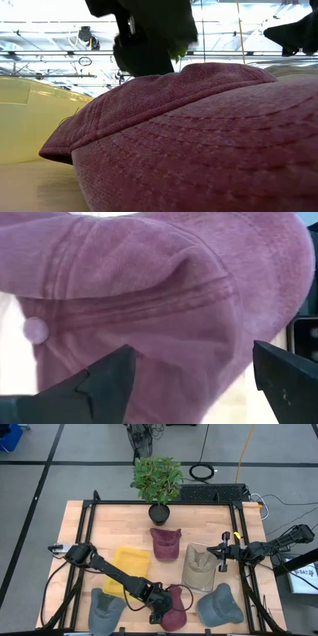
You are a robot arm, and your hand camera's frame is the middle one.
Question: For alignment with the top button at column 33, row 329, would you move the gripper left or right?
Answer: To bring the tool in line with the top button at column 33, row 329, nudge it left.

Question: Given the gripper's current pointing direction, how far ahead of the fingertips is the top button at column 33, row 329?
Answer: The remaining forward travel before the fingers are even with the top button at column 33, row 329 is 0.013 m.

